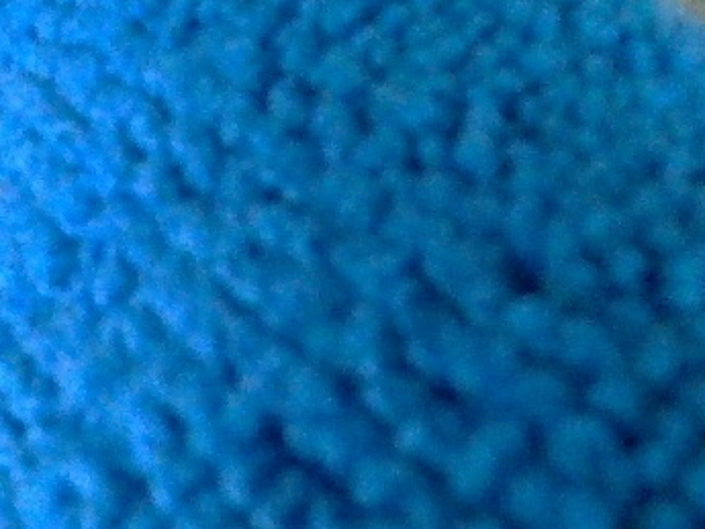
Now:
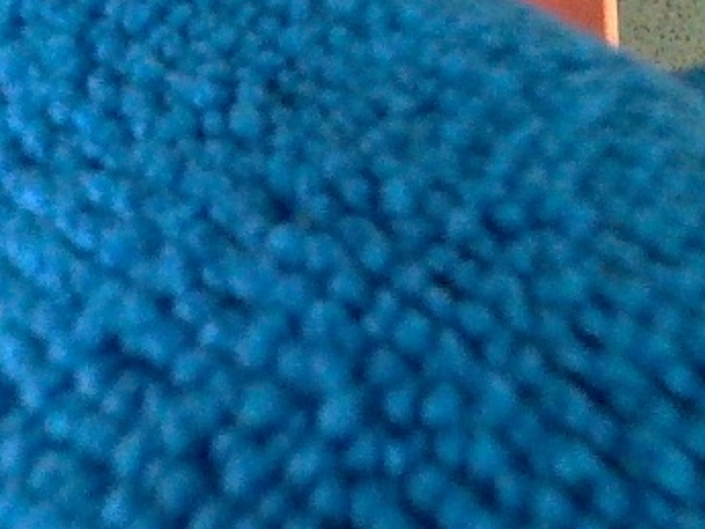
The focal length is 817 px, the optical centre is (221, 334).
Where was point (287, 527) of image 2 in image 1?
moved
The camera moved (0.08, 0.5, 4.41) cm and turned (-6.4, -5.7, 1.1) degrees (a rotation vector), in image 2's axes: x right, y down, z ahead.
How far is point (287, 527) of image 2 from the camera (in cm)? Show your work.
Same point in image 1: it moved, so can't triangulate
Depth by eye ≈ 7.4 cm
